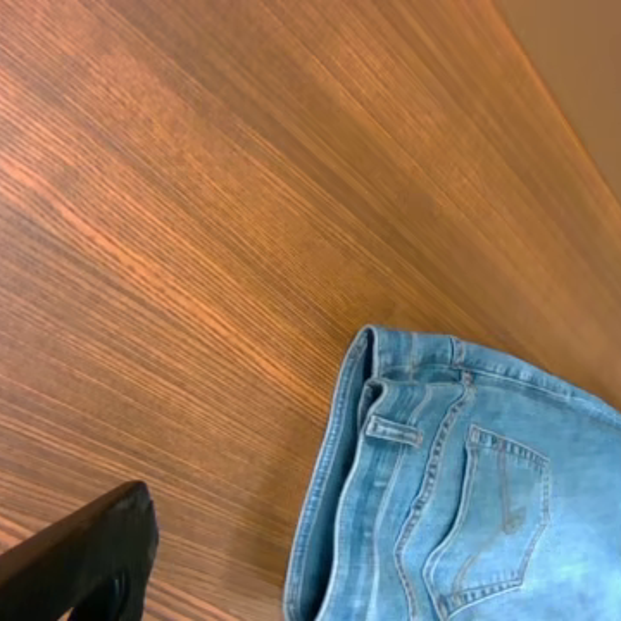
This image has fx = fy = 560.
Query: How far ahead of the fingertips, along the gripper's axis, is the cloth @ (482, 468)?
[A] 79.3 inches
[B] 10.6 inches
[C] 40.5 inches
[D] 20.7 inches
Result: [B] 10.6 inches
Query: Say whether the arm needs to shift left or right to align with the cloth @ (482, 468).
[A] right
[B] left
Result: [A] right
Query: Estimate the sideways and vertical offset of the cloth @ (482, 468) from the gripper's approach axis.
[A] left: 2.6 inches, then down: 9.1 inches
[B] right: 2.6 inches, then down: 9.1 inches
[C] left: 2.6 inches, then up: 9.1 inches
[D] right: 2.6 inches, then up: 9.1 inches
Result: [B] right: 2.6 inches, then down: 9.1 inches
